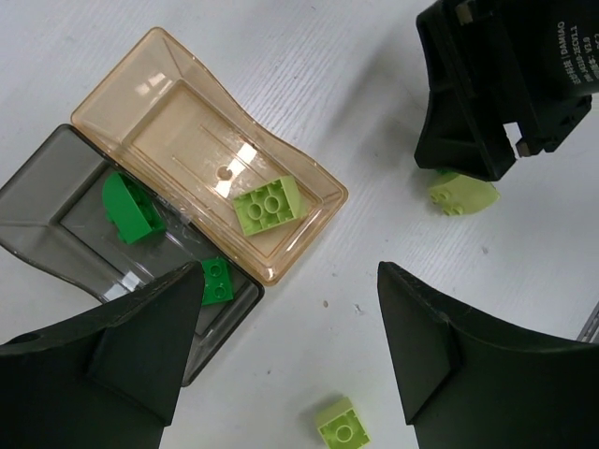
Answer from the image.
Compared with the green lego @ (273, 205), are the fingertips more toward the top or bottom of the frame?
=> The fingertips are closer to the bottom edge than the green lego @ (273, 205).
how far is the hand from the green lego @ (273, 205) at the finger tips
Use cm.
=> About 12.7 centimeters straight-line.
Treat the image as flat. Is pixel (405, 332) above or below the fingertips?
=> In the image, pixel (405, 332) is below the fingertips.
